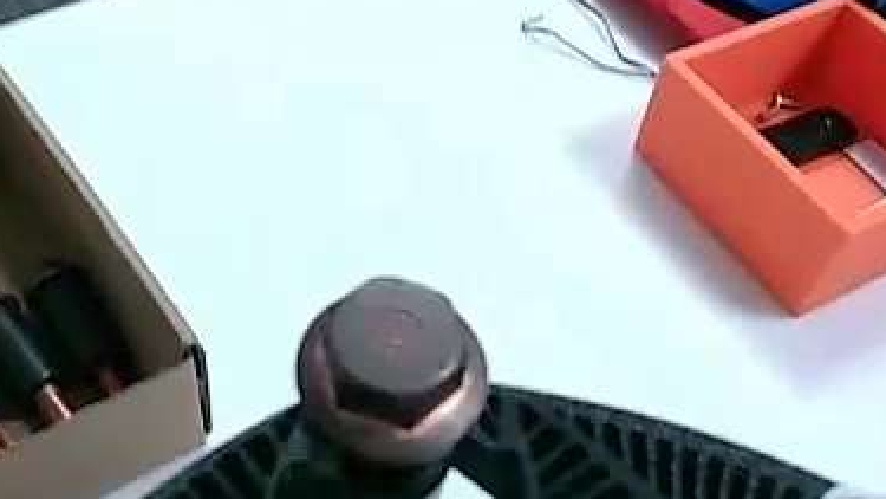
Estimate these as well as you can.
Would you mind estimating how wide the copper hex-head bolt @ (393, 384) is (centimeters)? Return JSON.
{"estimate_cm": 2.3}
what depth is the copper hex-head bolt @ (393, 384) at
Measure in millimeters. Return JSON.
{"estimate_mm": 123}
